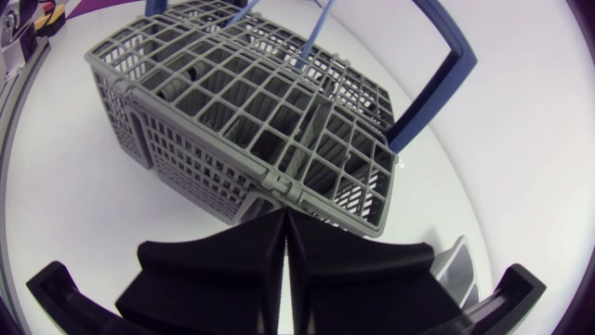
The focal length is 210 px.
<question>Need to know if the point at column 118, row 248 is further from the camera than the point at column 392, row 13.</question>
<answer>No</answer>
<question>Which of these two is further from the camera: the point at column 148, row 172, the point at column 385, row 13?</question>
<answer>The point at column 385, row 13</answer>
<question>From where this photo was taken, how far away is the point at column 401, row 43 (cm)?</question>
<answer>51 cm</answer>
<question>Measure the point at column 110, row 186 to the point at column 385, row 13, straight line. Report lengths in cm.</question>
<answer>78 cm</answer>
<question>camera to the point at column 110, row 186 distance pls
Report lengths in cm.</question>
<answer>15 cm</answer>
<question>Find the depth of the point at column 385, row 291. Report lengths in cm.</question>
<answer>4 cm</answer>
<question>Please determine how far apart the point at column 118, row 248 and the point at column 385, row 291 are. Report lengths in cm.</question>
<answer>20 cm</answer>
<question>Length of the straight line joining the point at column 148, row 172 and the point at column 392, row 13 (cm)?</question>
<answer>73 cm</answer>
